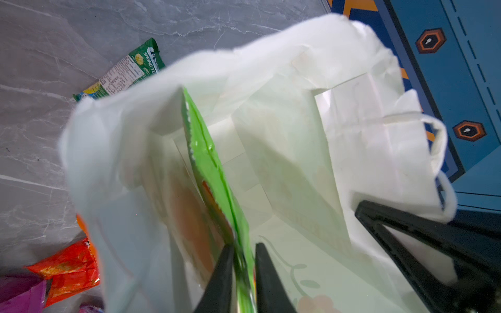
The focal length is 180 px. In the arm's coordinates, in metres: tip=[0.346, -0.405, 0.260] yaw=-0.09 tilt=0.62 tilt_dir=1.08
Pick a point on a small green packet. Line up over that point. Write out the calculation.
Small green packet: pixel (122, 73)
Spot straight below the gripper: (242, 254)
Offset right in the image ≈ -0.134 m
Offset up in the image ≈ 0.185 m
Image right, in the arm's axes = (cos(yaw), sin(yaw)) = (cos(-0.09), sin(-0.09)) = (0.996, -0.090)
Image up, in the arm's axes = (-sin(yaw), cos(yaw)) = (0.090, 0.996)
Move = offset right * image right + offset up * image up = -0.134 * (0.996, -0.090) + 0.185 * (0.090, 0.996) = (-0.117, 0.196) m
New position = tip + move = (0.346, -0.405) + (-0.117, 0.196) = (0.229, -0.209) m
Distance to move = sqrt((-0.117)^2 + 0.196^2) = 0.228 m
Lined up already (within 0.02 m)? 0.228 >= 0.02, so no
